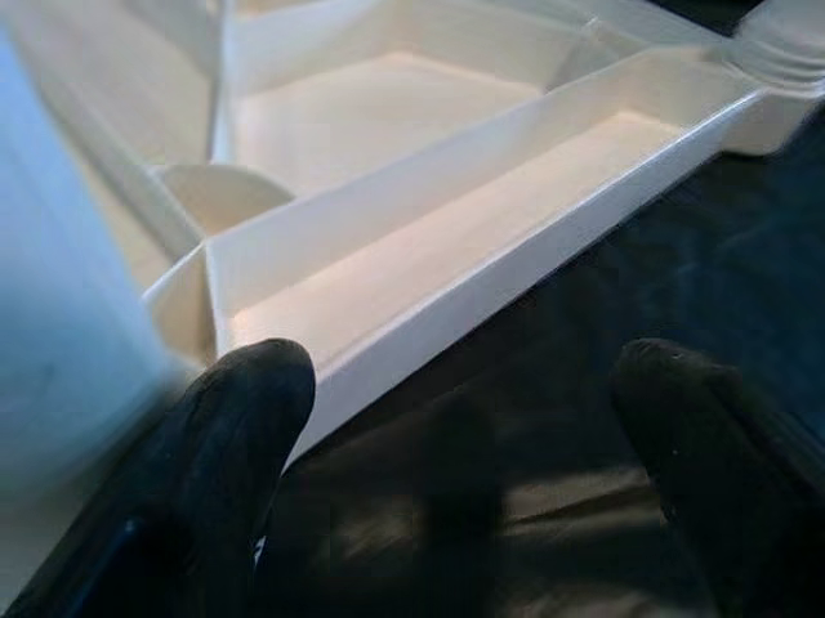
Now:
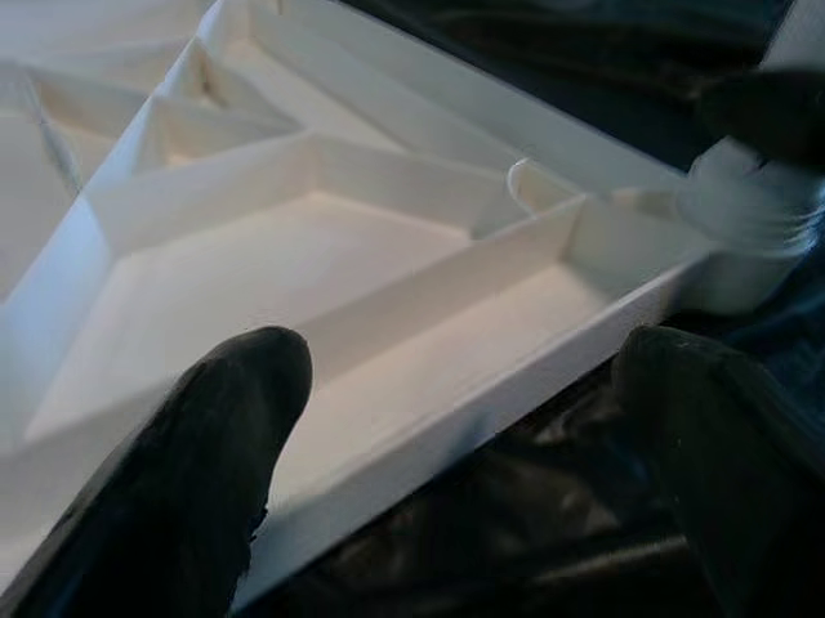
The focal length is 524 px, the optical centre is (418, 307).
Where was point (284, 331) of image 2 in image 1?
on the gripper
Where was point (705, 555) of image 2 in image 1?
on the gripper
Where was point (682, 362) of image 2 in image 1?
on the gripper
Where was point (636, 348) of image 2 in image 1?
on the gripper
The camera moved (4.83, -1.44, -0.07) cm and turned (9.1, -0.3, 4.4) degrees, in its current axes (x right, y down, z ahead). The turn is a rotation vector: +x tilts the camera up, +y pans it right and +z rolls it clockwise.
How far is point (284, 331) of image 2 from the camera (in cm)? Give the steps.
Same point in image 1: it moves with the camera, so can't triangulate
Depth by eye: about 9.5 cm
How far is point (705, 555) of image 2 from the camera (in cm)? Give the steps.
Same point in image 1: it moves with the camera, so can't triangulate
Depth by eye: about 7.6 cm
